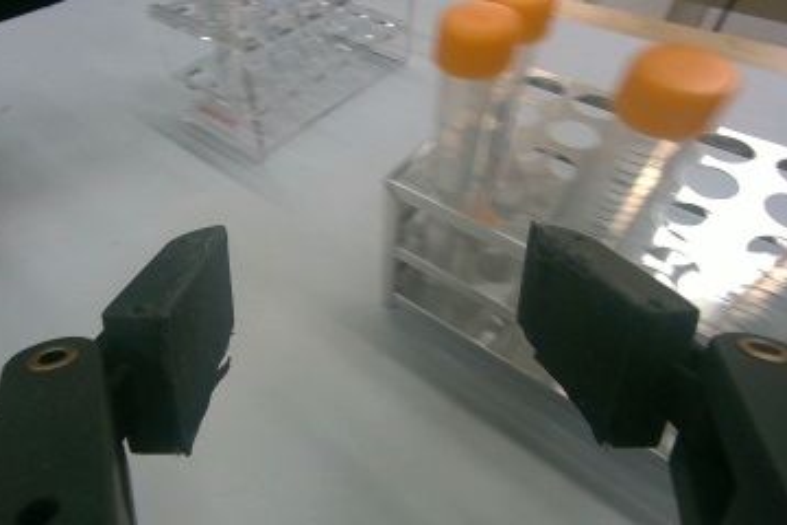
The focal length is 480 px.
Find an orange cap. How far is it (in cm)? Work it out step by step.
Location: (678, 84)
Opposite edges: (654, 136), (698, 48)
Size in pixels = sqrt((698 - 654)**2 + (136 - 48)**2) = 98 px
Real size ~ 2.1 cm
Depth = focal length * real size / size in pixels = 480 * 2.1 / 98 = 10.3 cm
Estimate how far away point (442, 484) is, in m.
0.167
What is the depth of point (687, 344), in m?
0.070
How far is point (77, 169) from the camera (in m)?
0.289
